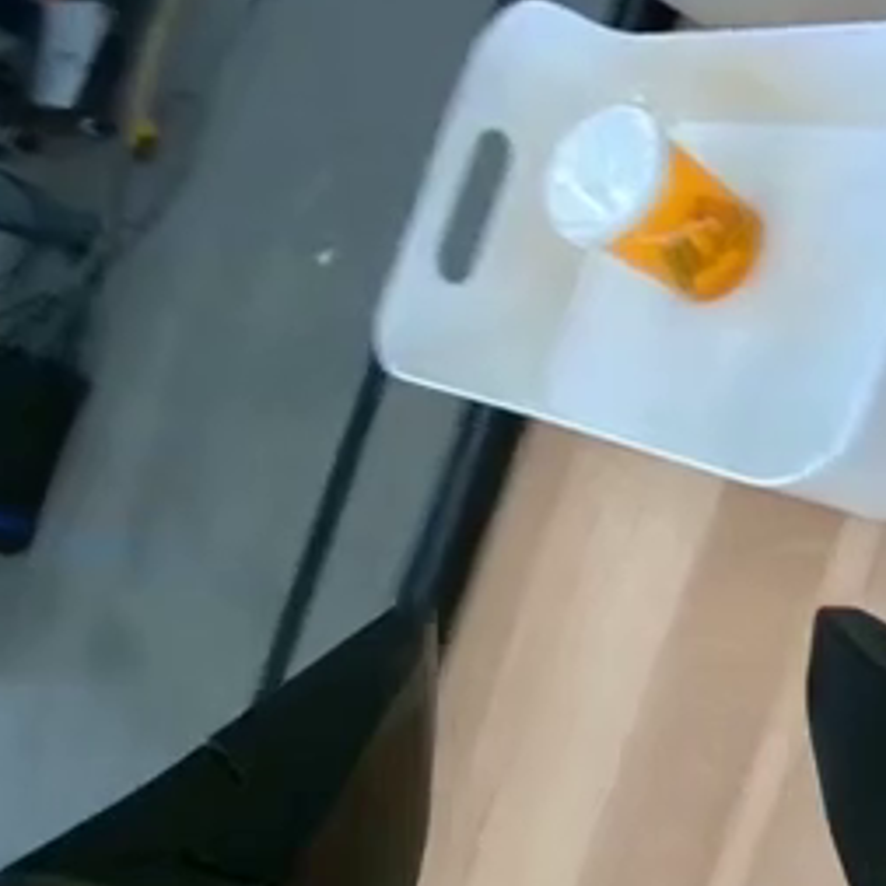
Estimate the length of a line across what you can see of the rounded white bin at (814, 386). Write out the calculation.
Actual size ≈ 14.4 cm
Edges: (665, 455), (795, 29)
Apparent size = √((795 - 665)² + (455 - 29)²) = 445 px
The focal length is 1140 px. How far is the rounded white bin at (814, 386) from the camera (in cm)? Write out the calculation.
Depth = focal length · actual size / apparent size = 1140 · 14.4 / 445 = 36.9 cm
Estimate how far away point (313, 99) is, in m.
2.47
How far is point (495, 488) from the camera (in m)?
0.45
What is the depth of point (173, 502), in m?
2.41
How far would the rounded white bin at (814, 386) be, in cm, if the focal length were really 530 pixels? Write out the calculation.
Depth = focal length · actual size / apparent size = 530 · 14.4 / 445 = 17.2 cm
